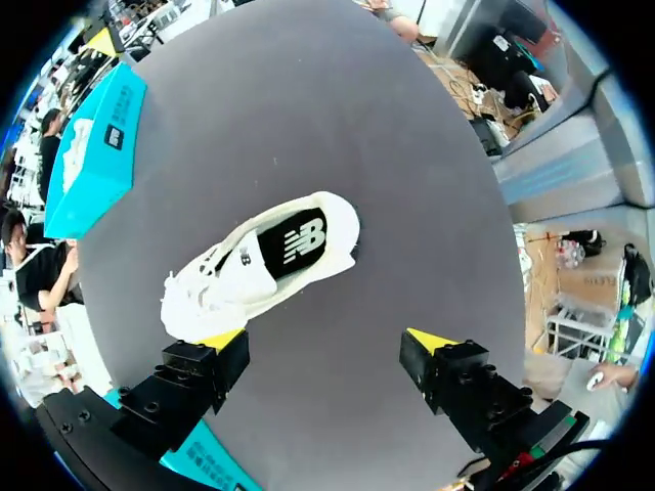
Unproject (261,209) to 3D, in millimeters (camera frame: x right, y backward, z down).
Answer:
(-87, -279, -55)

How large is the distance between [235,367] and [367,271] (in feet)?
0.70

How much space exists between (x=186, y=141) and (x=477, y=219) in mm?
500

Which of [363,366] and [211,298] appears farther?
[363,366]

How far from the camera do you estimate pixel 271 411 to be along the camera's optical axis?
26.6 cm

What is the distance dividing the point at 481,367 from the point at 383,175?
26.8 centimetres

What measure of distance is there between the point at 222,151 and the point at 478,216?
1.348ft

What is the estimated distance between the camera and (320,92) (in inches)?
11.25

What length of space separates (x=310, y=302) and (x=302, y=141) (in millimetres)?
224

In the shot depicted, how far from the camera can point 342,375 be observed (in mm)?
268

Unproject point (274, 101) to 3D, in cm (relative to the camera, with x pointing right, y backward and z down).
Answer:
(-8.4, -28.7, -24.3)

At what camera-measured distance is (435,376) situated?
0.07m

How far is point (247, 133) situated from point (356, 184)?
18.8cm

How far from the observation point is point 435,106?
282 mm

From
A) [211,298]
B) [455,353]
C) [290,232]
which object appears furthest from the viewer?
[290,232]

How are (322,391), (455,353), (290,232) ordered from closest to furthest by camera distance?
1. (455,353)
2. (290,232)
3. (322,391)

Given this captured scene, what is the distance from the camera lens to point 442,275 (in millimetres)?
272

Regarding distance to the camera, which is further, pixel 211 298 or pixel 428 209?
pixel 428 209

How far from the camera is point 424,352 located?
80 millimetres

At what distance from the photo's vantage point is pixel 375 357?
269 millimetres

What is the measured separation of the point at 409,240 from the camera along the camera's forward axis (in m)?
0.28

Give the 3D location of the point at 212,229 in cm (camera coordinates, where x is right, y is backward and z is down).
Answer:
(-16.2, -27.9, -3.0)
